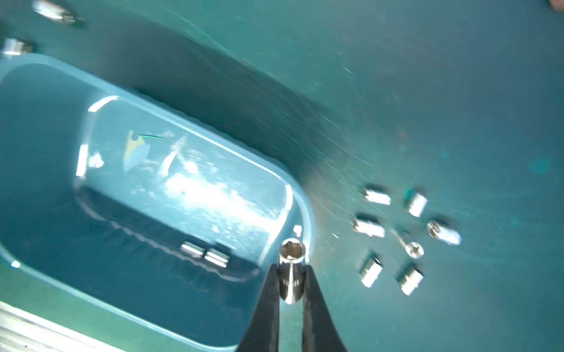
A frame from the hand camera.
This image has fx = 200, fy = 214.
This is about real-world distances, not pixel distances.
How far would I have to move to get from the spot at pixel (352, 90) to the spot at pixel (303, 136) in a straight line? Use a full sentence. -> Measured point to point, the spot at pixel (352, 90) and the spot at pixel (303, 136) are 57 millimetres apart.
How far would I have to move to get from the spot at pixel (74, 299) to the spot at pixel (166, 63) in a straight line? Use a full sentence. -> Measured point to point, the spot at pixel (74, 299) and the spot at pixel (166, 63) are 299 millimetres apart.
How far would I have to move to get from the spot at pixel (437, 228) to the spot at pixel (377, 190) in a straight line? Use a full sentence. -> Measured point to point, the spot at pixel (437, 228) and the spot at pixel (377, 190) are 72 millimetres apart.
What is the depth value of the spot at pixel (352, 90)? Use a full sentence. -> From the lens, the spot at pixel (352, 90) is about 178 millimetres away.
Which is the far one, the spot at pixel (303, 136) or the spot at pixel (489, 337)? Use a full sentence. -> Between the spot at pixel (489, 337) and the spot at pixel (303, 136), the one that lies farther from the camera is the spot at pixel (489, 337).
